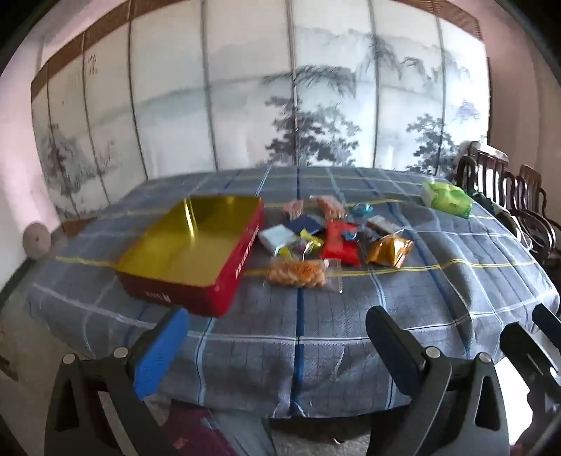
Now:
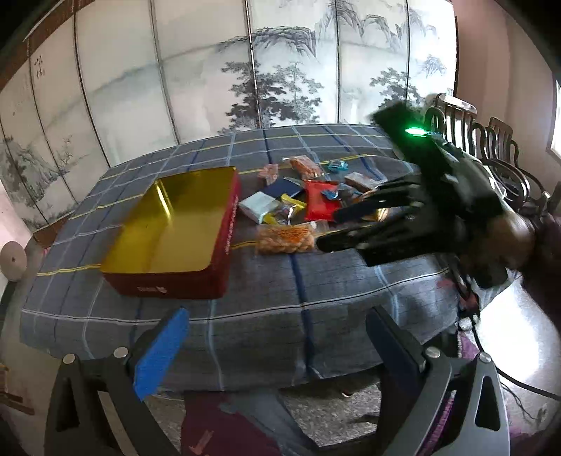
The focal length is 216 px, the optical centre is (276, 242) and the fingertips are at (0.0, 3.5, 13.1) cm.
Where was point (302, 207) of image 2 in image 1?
[318, 245]
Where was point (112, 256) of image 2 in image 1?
[128, 258]
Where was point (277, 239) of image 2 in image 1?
[287, 272]
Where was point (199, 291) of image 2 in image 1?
[201, 306]
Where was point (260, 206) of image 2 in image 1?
[279, 238]
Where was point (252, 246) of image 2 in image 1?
[262, 275]
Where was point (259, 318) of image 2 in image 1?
[253, 344]
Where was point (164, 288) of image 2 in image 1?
[169, 297]
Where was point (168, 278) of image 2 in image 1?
[174, 288]
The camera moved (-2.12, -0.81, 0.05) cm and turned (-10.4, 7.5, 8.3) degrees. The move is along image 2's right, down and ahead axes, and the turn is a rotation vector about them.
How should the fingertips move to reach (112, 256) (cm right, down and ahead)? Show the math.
Match in image 1: (128, 258)
Lens distortion: too large to triangulate
Estimated depth ≈ 24.6 cm
Right of the camera ≈ -24.0 cm
Down from the camera ≈ 2.0 cm
From the fingertips = (right, down, depth) - fingertips = (-24.0, 2.0, 24.6) - (0.0, 3.5, 13.1) = (-24.0, -1.5, 11.5) cm
Would closing now pinch that exact spot? no
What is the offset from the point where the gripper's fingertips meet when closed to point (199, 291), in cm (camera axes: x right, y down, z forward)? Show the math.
Match in image 1: (201, 306)
Lens distortion: small
Corrected for the turn = (201, 306) rotated by (10.4, -7.5, -8.3) degrees = (179, 280)
Parallax in x = 179 - 199 = -20 px
Pixels from centre = 179 - 276 = -97 px
Depth = (focal length * move right - pixels from centre * move ahead) / parallax = (216 * (-2.12) - (-97) * 0.05) / (-20) = (-457.92 - (-4.85)) / (-20) = -453.07 / (-20) = 22.7 cm
Right of the camera ≈ -8.7 cm
Down from the camera ≈ 5.5 cm
From the fingertips = (right, down, depth) - fingertips = (-8.7, 5.5, 22.7) - (0.0, 3.5, 13.1) = (-8.7, 2.0, 9.6) cm
Would closing now pinch that exact spot? no
